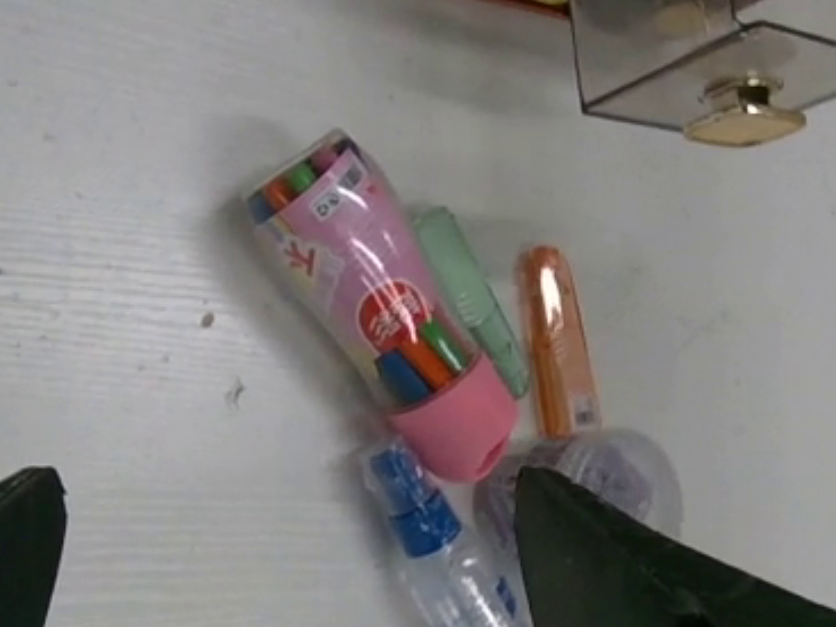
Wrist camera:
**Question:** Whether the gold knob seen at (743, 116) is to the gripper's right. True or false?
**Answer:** true

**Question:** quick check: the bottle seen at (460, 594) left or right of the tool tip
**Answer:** right

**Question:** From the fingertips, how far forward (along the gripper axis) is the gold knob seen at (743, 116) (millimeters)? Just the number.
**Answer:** 162

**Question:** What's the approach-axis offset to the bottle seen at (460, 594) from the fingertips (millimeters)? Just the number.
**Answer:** 62

